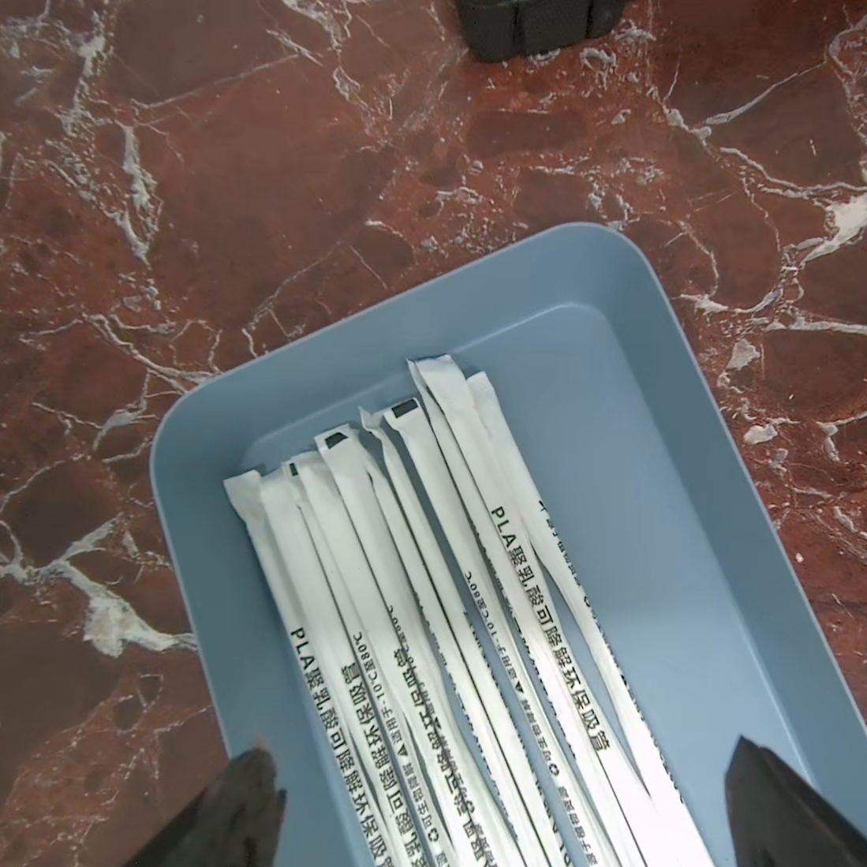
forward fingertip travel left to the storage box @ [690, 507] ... 4.6 in
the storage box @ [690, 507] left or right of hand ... right
